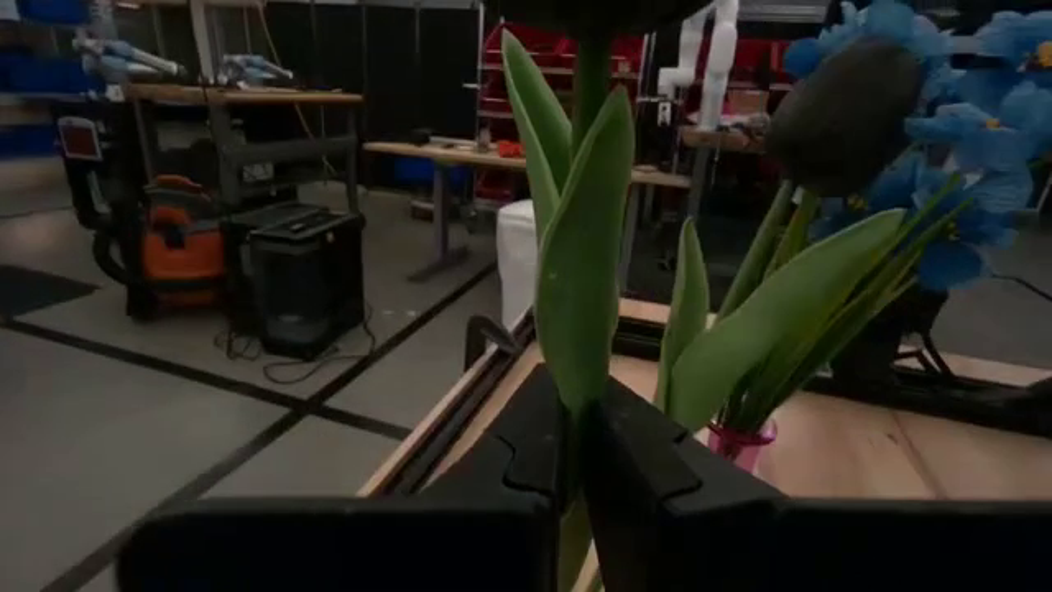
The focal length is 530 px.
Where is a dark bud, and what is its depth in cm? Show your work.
Location: (839, 138)
Edge pixels: (812, 75), (892, 160)
Span in pixels = √((892 - 812)² + (160 - 75)²) = 117 px
True span ≈ 3.4 cm
Depth = focal length · true span / span in pixels = 530 · 3.4 / 117 = 15.4 cm
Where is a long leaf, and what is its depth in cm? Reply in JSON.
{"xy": [783, 305], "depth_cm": 17.6}
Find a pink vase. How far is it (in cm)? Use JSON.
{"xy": [735, 444], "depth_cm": 25.3}
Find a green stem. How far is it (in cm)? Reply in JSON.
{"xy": [594, 43], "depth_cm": 7.6}
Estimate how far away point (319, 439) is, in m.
1.697
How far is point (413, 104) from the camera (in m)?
3.964
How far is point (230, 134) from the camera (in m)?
2.947
